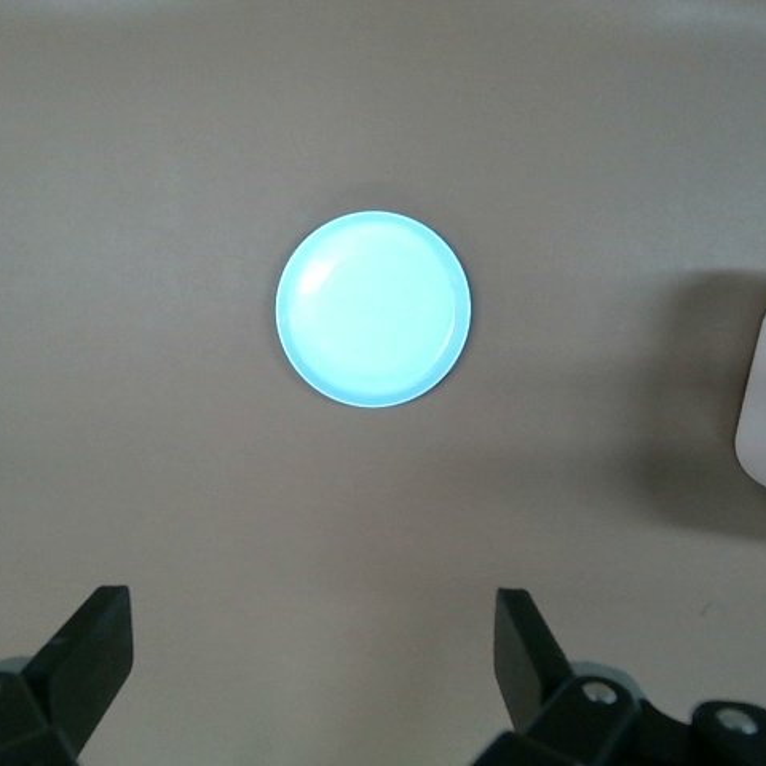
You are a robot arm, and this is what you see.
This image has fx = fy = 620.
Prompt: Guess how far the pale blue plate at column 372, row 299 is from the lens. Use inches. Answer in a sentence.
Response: In camera coordinates, the pale blue plate at column 372, row 299 has a depth of 23.6 inches.

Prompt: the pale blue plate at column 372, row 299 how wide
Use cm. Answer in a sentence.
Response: The pale blue plate at column 372, row 299 is roughly 18.5 centimeters across.

